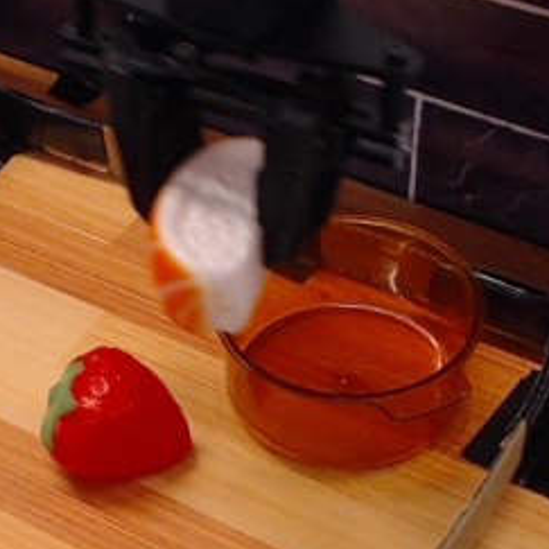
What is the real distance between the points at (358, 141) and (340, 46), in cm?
2.5
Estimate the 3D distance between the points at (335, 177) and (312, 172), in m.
0.027
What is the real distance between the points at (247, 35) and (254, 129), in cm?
3.2
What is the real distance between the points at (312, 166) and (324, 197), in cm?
3.4
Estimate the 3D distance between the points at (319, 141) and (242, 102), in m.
0.029
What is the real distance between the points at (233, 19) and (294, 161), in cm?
3.9
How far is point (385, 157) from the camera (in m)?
0.355
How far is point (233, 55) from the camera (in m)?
0.351
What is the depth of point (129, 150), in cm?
38.4
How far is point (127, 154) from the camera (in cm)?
38.5
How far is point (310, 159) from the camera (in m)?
0.356
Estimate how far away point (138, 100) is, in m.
0.371
